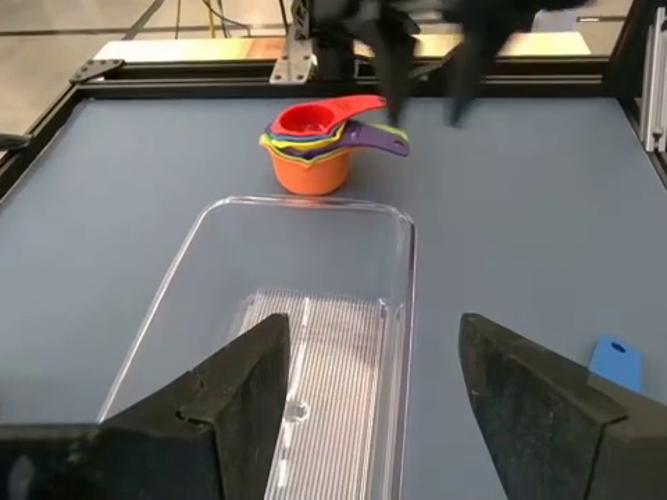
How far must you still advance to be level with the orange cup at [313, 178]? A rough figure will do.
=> 0.34 metres along the approach axis.
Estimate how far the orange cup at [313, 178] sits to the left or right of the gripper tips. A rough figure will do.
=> 0.03 metres left or so.
